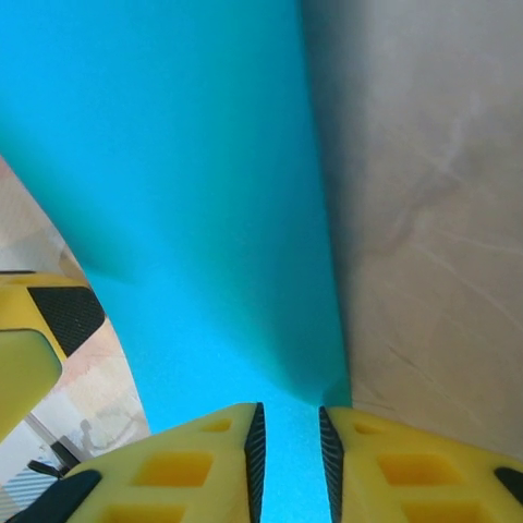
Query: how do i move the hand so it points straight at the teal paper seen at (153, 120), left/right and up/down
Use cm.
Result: left: 2.7, up: 6.1
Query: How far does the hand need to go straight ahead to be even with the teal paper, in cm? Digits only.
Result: 1.4
